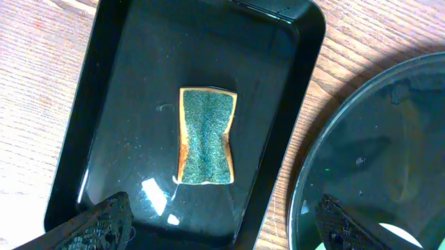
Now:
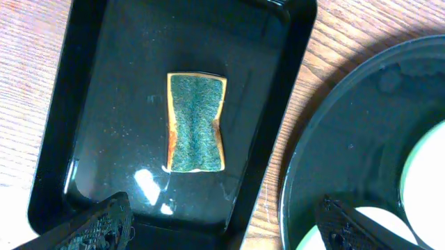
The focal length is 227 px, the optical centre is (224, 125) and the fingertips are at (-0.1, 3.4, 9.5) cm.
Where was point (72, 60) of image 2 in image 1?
[91, 75]
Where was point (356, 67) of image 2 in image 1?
[365, 82]
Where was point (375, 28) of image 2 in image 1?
[383, 44]
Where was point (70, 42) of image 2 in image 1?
[90, 59]
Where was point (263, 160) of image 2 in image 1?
[273, 171]
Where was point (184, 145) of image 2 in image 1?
[195, 158]
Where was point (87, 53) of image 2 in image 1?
[105, 68]
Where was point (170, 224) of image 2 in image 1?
[177, 235]
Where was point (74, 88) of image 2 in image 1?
[91, 101]
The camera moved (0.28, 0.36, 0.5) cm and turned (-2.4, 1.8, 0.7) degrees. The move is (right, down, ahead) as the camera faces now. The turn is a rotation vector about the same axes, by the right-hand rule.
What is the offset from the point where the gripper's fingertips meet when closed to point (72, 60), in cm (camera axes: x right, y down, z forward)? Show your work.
In image 1: (91, 75)
Lens distortion: small
Without the rotation = (91, 75) rotated by (2.4, -1.8, -0.7) degrees = (79, 66)
Shift in x = 79 - 72 = 7 px, too small to triangulate
Depth ≈ 18.3 cm
Right of the camera ≈ -12.4 cm
Down from the camera ≈ -5.4 cm
From the fingertips = (right, down, depth) - fingertips = (-12.4, -5.4, 18.3) - (-0.1, 3.4, 9.5) = (-12.3, -8.8, 8.8) cm
Between the fingers? no
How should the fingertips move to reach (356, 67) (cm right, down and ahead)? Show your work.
In image 1: (365, 82)
Lens distortion: small
Without the rotation = (365, 82) rotated by (2.4, -1.8, -0.7) degrees = (356, 71)
Shift in y = 71 - 67 = 4 px, too small to triangulate
Depth ≈ 23.1 cm
Right of the camera ≈ 13.6 cm
Down from the camera ≈ -6.0 cm
From the fingertips = (right, down, depth) - fingertips = (13.6, -6.0, 23.1) - (-0.1, 3.4, 9.5) = (13.7, -9.4, 13.6) cm
Between the fingers? no
